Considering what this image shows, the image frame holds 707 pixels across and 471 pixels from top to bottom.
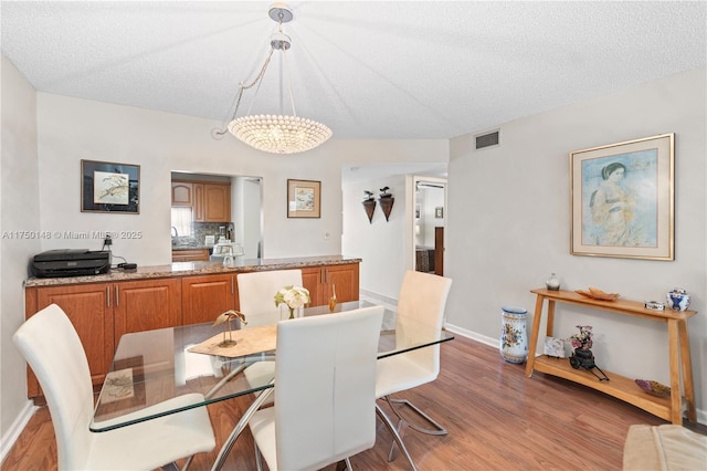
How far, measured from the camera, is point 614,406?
2.46m

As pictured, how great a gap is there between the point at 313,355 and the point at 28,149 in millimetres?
2771

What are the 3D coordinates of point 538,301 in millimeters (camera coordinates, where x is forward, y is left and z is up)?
(2904, -1626, -578)

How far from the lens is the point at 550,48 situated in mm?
1994

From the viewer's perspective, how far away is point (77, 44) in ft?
6.33

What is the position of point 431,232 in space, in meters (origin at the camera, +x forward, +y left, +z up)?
(6.76, -1.59, 0.06)

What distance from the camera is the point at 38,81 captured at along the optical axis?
2.43 metres

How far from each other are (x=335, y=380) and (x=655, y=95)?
306 cm

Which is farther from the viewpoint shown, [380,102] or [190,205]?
[190,205]

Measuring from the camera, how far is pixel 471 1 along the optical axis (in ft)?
5.13

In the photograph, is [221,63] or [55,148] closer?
[221,63]

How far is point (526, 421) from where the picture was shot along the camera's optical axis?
226 cm

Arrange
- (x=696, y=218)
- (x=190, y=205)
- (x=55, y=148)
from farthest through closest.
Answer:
(x=190, y=205)
(x=55, y=148)
(x=696, y=218)

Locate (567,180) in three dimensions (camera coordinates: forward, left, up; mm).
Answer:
(3004, -1943, 497)

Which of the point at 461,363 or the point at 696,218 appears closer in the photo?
the point at 696,218

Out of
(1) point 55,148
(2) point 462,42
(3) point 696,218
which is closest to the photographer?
(2) point 462,42

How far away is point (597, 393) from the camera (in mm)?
2650

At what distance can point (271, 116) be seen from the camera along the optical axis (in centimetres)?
178

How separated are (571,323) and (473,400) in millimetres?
1253

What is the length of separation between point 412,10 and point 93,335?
121 inches

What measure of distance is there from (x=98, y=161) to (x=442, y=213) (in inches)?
210

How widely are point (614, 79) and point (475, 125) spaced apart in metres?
1.29

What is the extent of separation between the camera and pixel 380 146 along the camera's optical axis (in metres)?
4.15
